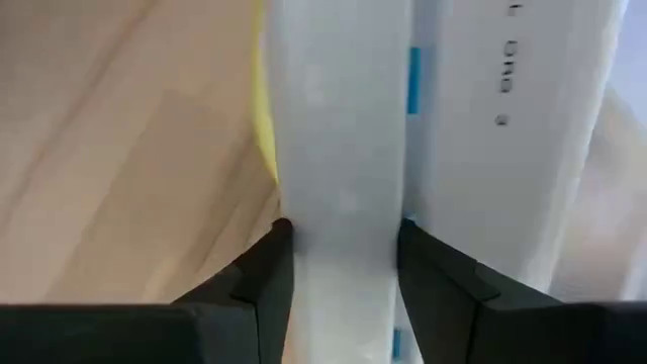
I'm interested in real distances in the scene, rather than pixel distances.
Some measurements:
Query: Measure the point at (479,198) to the point at (164,325), straight line.
Result: Approximately 3.6 inches.
Query: Depth of the point at (316,329) minus depth of the point at (164,325)?
Result: 3.2 inches more distance.
Query: Tell me the distance between the camera and the point at (20,262).
Result: Close to 7.3 inches.
Query: State how much farther from the camera the point at (167,71) is than the point at (276,31).
Result: Just about 4.8 inches.
Query: In this image, is the point at (479,198) over 2 inches away from the camera?
Result: yes
Query: Is the point at (92,137) nearer than 4 inches to the camera or not?
Result: no
